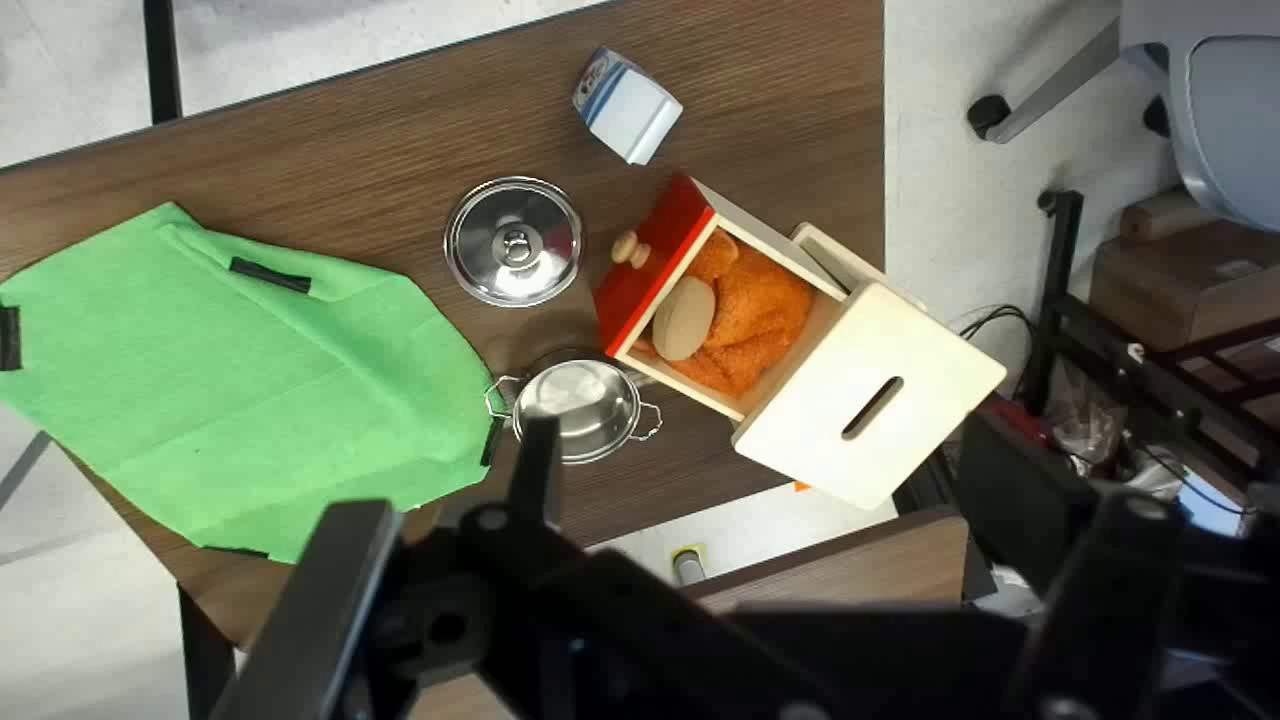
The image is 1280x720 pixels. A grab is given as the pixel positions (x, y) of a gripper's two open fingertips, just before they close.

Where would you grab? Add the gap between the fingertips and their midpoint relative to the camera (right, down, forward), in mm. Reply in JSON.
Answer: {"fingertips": [[593, 145], [662, 72]], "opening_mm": 56, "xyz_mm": [-8, -145, 419]}

